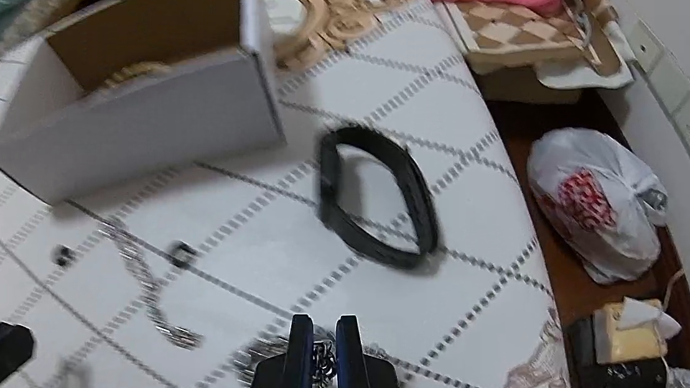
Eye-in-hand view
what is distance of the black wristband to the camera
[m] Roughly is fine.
about 0.18 m
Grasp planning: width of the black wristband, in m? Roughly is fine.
about 0.05 m
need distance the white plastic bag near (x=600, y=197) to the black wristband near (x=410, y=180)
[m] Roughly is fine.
about 0.45 m
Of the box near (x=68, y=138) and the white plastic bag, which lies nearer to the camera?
the box
